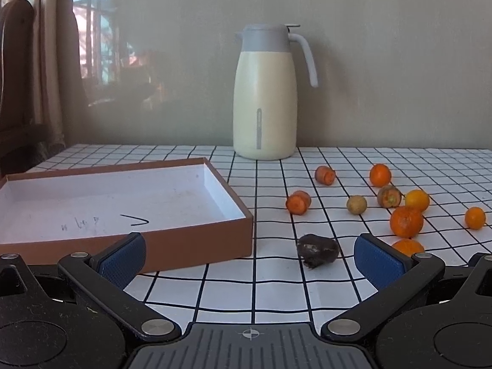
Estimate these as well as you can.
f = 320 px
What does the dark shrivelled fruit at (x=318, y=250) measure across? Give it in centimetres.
Around 4.2 centimetres, I'd say.
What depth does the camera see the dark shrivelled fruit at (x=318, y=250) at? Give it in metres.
0.295 metres.
